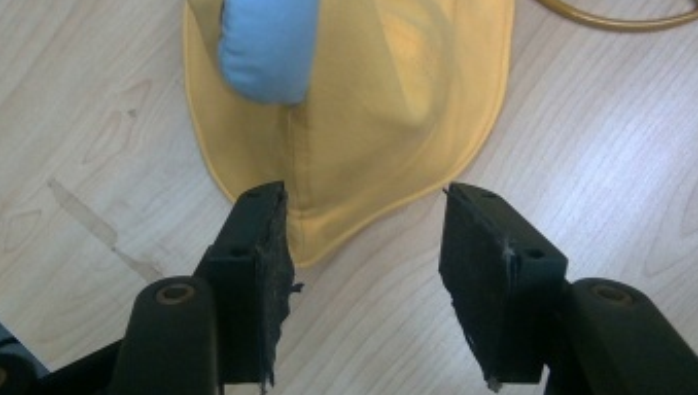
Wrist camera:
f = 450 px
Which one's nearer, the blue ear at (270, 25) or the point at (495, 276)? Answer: point at (495, 276)
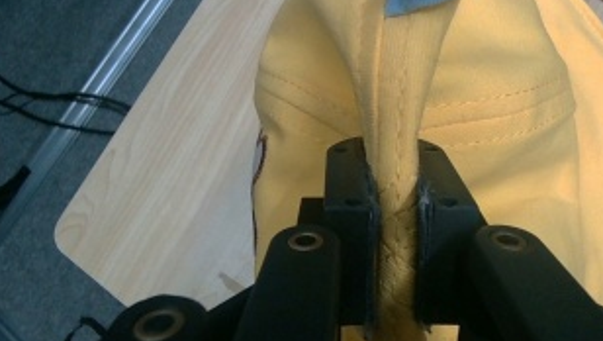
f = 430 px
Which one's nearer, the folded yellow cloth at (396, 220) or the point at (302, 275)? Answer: point at (302, 275)
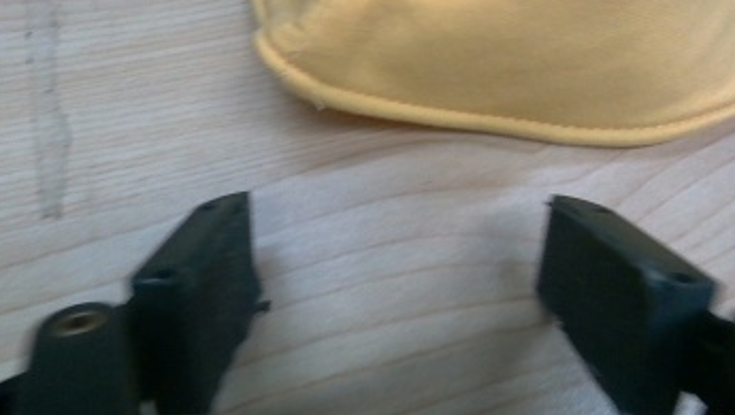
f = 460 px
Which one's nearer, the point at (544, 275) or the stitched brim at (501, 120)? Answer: point at (544, 275)
